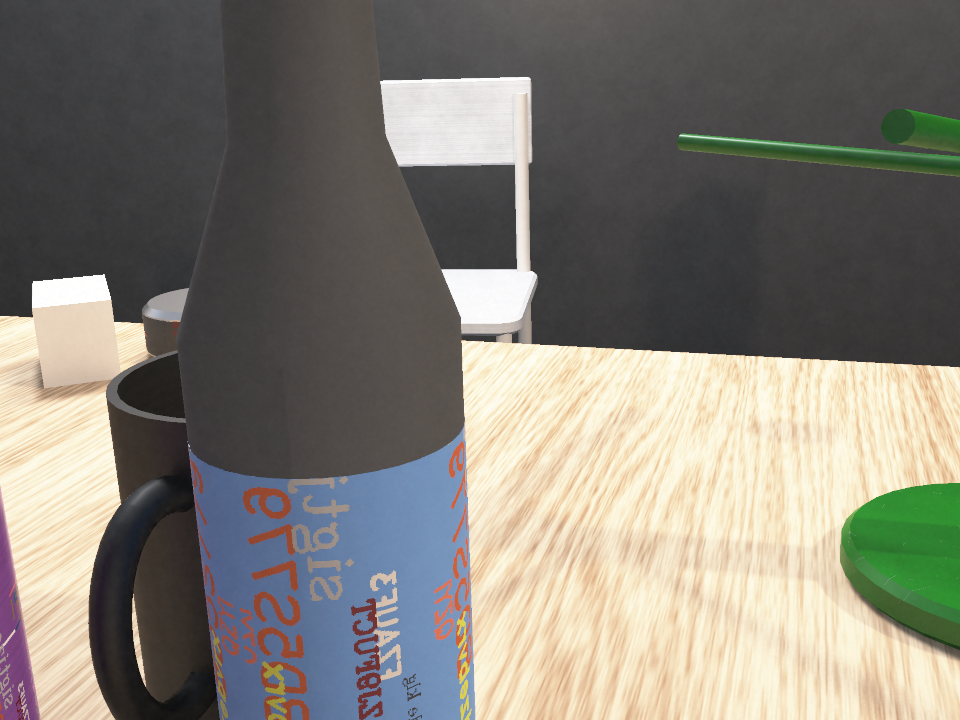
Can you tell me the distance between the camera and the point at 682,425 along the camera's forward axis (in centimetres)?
55.5

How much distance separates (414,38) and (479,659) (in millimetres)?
2642

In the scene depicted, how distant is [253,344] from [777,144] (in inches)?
10.75

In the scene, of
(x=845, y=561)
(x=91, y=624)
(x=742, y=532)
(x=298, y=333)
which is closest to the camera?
(x=298, y=333)

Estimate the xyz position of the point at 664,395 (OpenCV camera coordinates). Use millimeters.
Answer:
(103, 20, 601)

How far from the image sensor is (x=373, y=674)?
0.729 ft

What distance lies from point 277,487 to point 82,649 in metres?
0.198

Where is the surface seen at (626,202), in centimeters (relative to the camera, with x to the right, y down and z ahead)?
(39.1, -42.1, 286.7)

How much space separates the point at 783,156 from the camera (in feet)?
1.346

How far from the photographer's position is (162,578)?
293 mm

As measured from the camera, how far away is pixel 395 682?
0.225 m

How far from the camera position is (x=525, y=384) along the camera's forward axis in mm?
627

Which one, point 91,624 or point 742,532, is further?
point 742,532

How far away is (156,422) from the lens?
0.277 meters

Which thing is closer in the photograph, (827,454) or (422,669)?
(422,669)

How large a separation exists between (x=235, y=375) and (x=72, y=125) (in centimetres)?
307.9

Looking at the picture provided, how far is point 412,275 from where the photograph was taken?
0.212 metres
